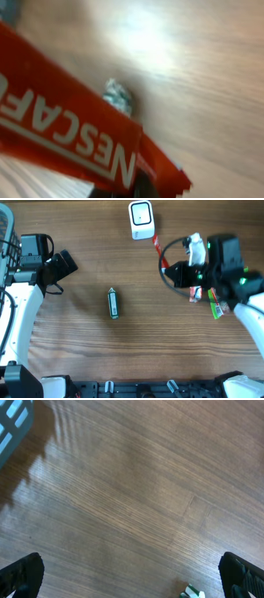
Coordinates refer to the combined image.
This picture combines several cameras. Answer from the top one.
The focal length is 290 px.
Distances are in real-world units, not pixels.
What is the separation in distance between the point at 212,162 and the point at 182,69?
0.362 ft

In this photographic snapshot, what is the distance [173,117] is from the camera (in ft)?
1.129

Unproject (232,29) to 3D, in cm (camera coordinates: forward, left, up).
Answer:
(31.7, -11.3, 7.8)

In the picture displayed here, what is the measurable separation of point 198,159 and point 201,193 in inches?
1.42

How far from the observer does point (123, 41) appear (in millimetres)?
398

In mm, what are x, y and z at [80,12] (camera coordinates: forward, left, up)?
(452, 83, 140)

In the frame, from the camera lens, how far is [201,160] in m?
0.321

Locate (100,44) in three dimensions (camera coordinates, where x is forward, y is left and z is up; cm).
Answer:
(42.0, 4.7, 8.1)

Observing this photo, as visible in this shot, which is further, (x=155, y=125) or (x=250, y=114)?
(x=155, y=125)

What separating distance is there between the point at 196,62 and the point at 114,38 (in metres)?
0.131

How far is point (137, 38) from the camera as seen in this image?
15.16 inches

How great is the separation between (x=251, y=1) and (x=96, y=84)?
22.9 centimetres

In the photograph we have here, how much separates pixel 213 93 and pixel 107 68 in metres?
0.159

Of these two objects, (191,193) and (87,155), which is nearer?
(87,155)

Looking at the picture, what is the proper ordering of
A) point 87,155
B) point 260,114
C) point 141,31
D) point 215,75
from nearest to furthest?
point 87,155
point 260,114
point 215,75
point 141,31

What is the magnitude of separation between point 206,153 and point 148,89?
0.106m

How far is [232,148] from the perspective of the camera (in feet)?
0.998

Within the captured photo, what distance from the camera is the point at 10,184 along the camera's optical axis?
49.8 centimetres

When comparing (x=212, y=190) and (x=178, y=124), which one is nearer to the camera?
(x=212, y=190)

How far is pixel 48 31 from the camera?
0.491 m

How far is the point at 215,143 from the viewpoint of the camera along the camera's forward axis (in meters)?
0.314

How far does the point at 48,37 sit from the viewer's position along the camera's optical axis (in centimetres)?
49.0

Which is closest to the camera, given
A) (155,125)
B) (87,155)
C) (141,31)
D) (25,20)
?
(87,155)
